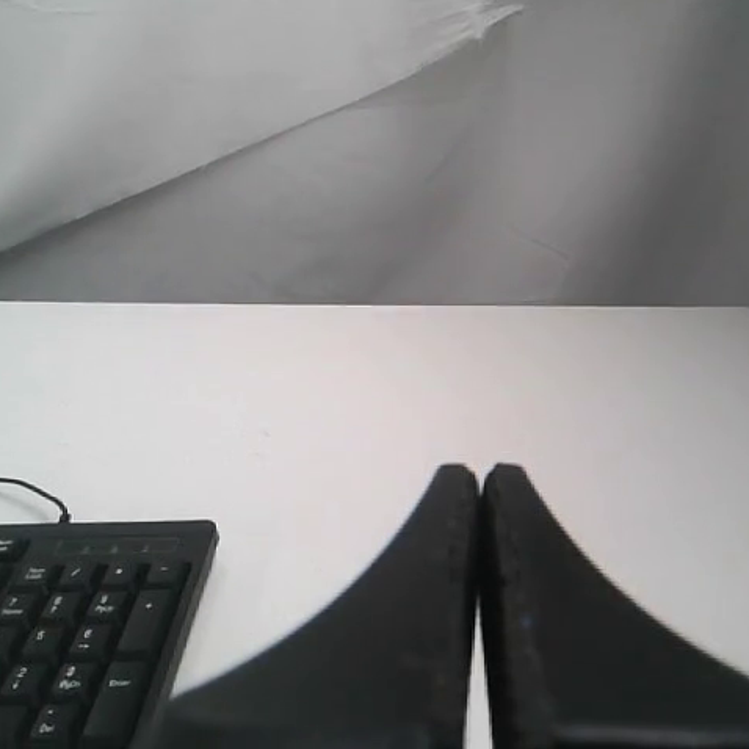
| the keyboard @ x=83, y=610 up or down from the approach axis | down |
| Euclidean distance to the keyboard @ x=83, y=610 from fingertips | 29 centimetres |
